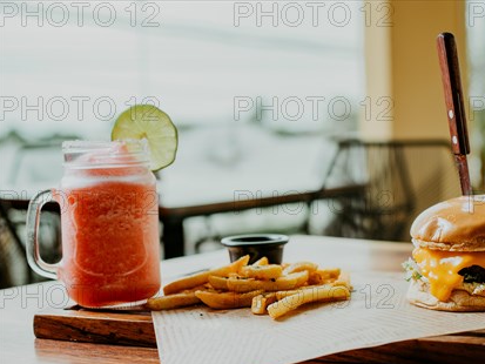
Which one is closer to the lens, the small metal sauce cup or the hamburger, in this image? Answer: hamburger
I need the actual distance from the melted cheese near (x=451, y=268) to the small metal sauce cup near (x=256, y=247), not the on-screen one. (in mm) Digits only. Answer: 251
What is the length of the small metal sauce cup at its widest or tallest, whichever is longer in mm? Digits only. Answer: 59
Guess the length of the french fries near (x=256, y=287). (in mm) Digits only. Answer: 173
